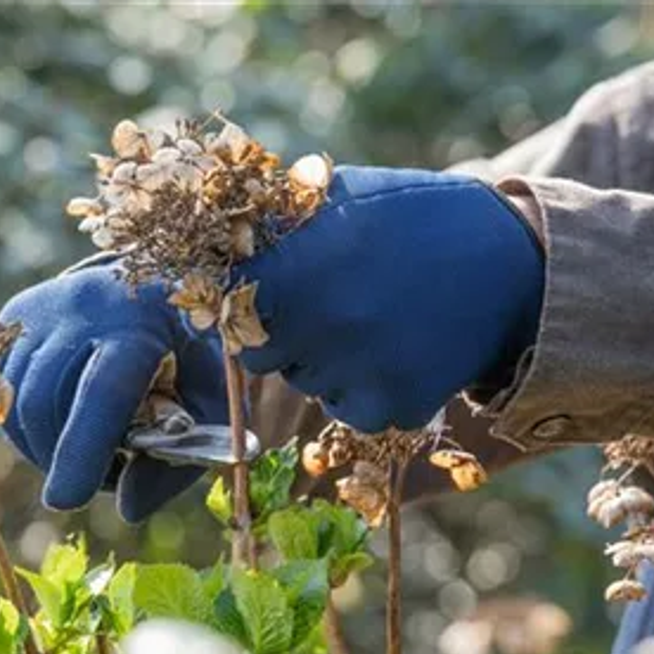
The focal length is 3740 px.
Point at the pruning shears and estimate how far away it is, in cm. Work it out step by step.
Position in the image: (181, 430)
Edge pixels: (140, 406), (249, 460)
Span in pixels = √((249 - 140)² + (460 - 406)²) = 122 px
Actual span ≈ 4.7 cm
Depth = focal length × actual span / span in pixels = 3740 × 4.7 / 122 = 144.1 cm
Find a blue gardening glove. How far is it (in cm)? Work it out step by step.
Position in the image: (399, 295)
Edge pixels: (242, 356), (536, 240)
Span in pixels = √((536 - 242)² + (356 - 240)²) = 316 px
Actual span ≈ 11.7 cm
Depth = focal length × actual span / span in pixels = 3740 × 11.7 / 316 = 138.5 cm
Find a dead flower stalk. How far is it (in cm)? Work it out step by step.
Position in the image: (200, 242)
Edge pixels: (181, 124), (257, 565)
Span in pixels = √((257 - 181)² + (565 - 124)²) = 448 px
Actual span ≈ 15.5 cm
Depth = focal length × actual span / span in pixels = 3740 × 15.5 / 448 = 129.4 cm
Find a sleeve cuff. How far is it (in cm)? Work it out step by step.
Position in the image: (598, 318)
Edge pixels: (567, 441), (629, 193)
Span in pixels = √((629 - 567)² + (441 - 193)²) = 256 px
Actual span ≈ 9.6 cm
Depth = focal length × actual span / span in pixels = 3740 × 9.6 / 256 = 140.2 cm
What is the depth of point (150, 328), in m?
1.484
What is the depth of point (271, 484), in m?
1.385
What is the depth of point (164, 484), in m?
1.473
